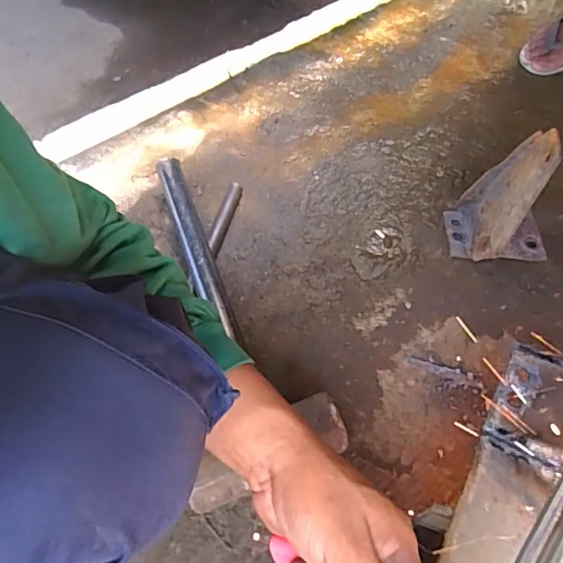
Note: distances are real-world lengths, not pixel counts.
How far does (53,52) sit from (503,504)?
1.07m

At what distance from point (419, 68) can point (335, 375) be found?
0.63m

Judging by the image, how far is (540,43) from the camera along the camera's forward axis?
89.9 cm

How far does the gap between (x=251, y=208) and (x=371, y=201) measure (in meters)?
0.18

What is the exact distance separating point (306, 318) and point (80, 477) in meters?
0.47

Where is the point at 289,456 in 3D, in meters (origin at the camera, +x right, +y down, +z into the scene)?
(0.007, 0.105, 0.336)

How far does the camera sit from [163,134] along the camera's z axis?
0.87 meters

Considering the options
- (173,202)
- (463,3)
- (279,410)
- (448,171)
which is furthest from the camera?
(463,3)

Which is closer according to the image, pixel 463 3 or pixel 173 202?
pixel 173 202

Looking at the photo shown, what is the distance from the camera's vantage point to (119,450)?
0.721 feet

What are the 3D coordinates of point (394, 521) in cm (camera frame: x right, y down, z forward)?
(7.0, 14.3, 32.8)

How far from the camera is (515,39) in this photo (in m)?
0.97

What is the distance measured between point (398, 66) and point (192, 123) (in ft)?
1.32

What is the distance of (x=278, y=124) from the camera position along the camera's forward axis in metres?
0.85

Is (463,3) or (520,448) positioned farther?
(463,3)

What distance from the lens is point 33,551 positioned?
0.21 metres

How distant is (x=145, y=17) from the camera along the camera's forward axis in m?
1.10

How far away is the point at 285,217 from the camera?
750 mm

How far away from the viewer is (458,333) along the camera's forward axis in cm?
63.5

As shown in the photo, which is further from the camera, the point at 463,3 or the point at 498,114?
the point at 463,3

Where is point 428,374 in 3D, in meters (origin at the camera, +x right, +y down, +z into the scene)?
(0.176, 0.105, 0.613)

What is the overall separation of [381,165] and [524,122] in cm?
27.1

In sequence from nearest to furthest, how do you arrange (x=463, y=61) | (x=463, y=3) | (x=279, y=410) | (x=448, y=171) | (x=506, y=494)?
(x=279, y=410) → (x=506, y=494) → (x=448, y=171) → (x=463, y=61) → (x=463, y=3)
